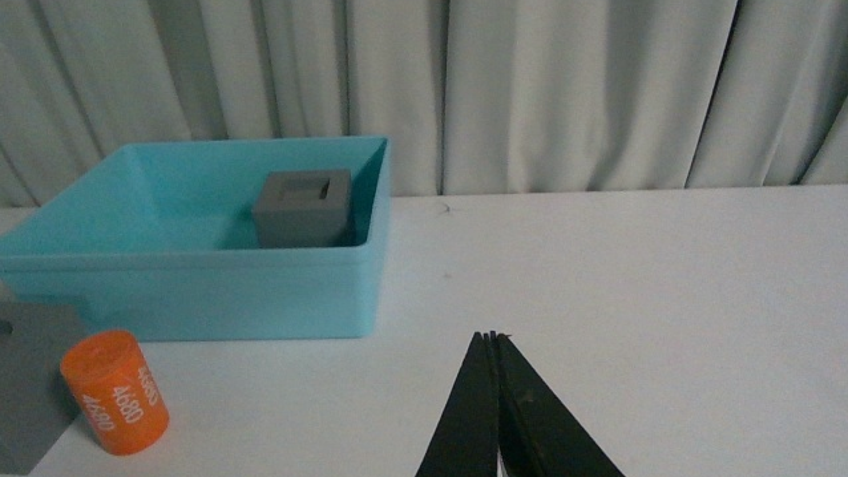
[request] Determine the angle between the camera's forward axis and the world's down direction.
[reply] 56°
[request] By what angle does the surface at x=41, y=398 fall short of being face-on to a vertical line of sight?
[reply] 90°
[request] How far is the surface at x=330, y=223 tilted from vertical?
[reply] 3°
